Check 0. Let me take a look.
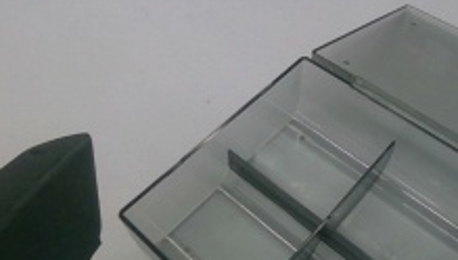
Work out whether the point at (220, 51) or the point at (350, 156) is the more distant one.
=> the point at (220, 51)
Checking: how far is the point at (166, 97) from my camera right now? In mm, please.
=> 287 mm
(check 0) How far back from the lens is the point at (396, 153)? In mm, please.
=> 234 mm
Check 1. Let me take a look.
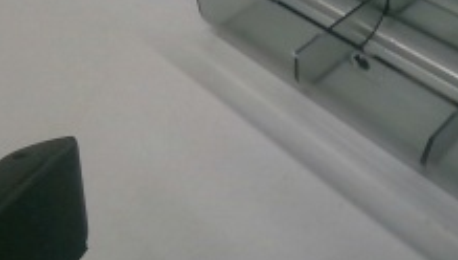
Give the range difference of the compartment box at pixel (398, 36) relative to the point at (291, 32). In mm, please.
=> 37 mm
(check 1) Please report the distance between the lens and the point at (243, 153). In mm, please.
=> 177 mm
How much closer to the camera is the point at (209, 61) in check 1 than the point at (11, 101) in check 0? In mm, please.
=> 82 mm
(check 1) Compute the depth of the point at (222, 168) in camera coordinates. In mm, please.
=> 174 mm
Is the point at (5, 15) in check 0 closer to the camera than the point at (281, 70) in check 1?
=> nope
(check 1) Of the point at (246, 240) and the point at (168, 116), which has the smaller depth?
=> the point at (246, 240)
